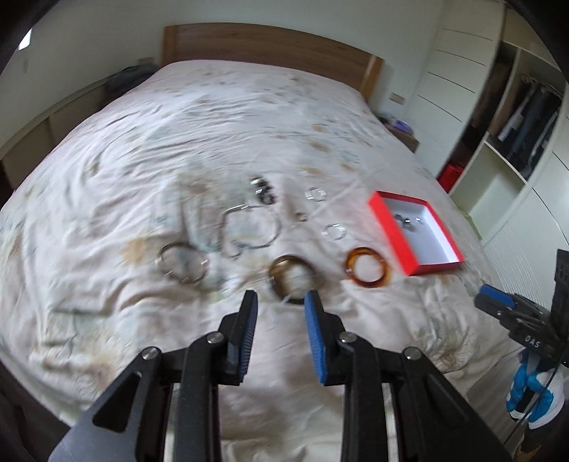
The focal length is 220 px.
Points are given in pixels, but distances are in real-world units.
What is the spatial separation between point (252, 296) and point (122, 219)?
334 mm

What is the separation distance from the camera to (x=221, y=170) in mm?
437

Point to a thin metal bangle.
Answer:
[183,264]

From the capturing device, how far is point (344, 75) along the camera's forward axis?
1419 millimetres

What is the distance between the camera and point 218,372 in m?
0.06

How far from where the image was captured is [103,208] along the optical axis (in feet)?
1.02

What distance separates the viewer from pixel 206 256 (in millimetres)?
297

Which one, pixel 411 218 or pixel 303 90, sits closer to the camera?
pixel 411 218

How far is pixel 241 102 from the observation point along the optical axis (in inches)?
30.83

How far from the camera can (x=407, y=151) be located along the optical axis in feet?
2.83

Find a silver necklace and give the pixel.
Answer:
[249,229]

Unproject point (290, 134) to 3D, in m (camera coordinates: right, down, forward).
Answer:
(0.026, -0.326, 0.623)

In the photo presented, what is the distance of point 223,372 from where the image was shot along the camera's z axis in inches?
2.44

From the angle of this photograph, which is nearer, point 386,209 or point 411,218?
point 386,209

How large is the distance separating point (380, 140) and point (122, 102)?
1288mm

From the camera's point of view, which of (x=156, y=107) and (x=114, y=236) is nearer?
(x=114, y=236)

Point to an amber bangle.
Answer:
(368,267)

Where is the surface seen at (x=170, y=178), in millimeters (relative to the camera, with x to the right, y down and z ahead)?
(-218, -119, 376)

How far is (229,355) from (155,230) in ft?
0.92

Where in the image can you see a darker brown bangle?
[292, 278]

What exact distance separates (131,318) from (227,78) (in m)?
1.39

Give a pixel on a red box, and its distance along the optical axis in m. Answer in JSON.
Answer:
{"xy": [416, 231], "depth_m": 0.458}
